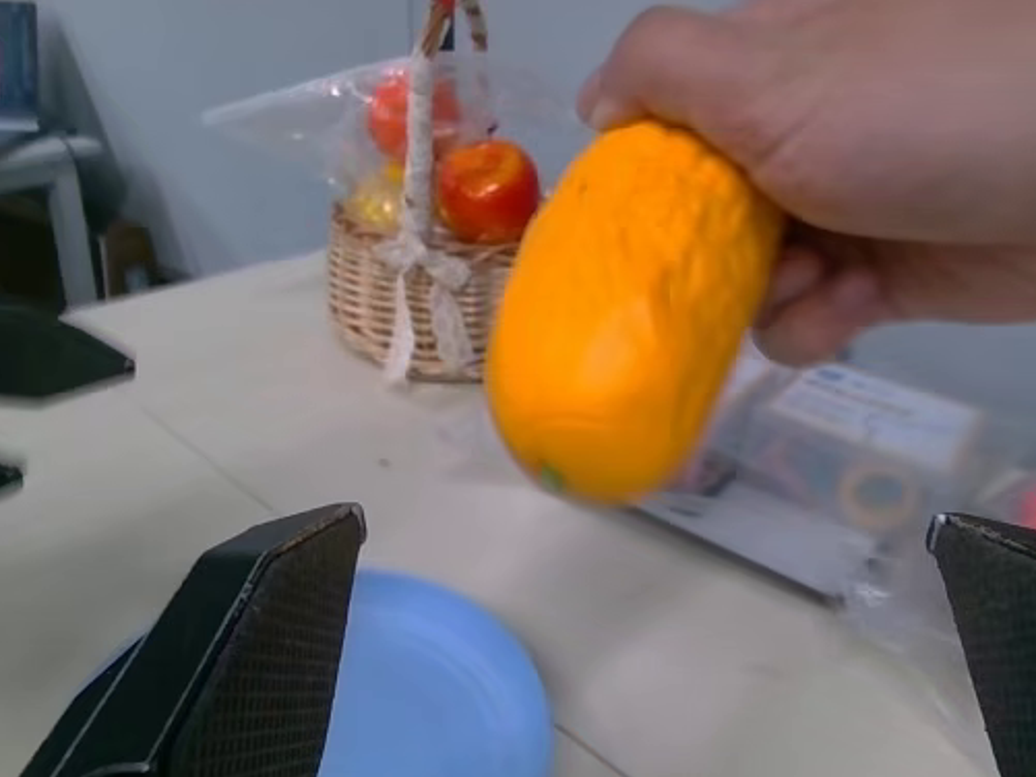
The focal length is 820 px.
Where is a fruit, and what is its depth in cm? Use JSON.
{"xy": [619, 304], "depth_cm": 14.1}
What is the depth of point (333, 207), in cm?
58.0
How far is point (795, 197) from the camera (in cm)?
14.7
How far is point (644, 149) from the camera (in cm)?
15.6
